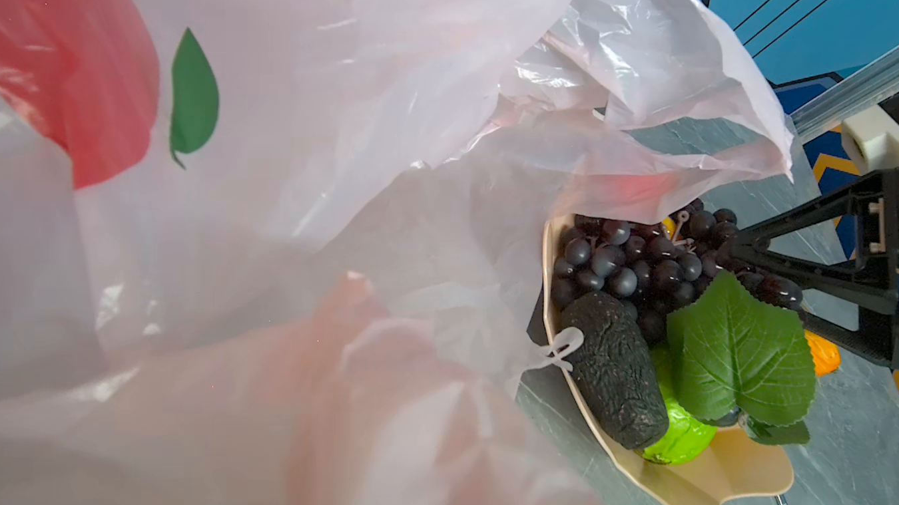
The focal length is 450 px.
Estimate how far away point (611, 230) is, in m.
0.314
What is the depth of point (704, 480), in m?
0.309
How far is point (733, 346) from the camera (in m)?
0.248
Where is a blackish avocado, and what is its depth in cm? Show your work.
Position in the image: (616, 380)
Edges: (579, 388), (649, 354)
Size in pixels = √((649 - 579)² + (388 - 354)²) = 78 px
Physical size ≈ 4.5 cm
Depth = focal length · physical size / size in pixels = 450 · 4.5 / 78 = 26.0 cm
